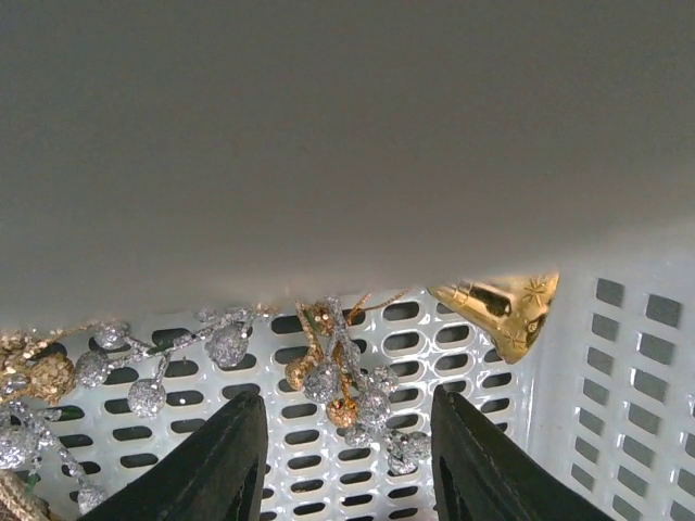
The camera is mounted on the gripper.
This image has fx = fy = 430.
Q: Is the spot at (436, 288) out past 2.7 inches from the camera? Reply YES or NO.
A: YES
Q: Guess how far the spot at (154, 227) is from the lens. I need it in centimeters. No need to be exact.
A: Estimated at 9 centimeters.
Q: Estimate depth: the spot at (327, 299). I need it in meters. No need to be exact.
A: 0.11 meters from the camera.
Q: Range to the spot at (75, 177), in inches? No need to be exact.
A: Estimated at 3 inches.
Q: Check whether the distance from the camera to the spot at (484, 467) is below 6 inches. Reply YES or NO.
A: YES
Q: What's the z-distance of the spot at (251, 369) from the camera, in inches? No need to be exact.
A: Depth: 5 inches.
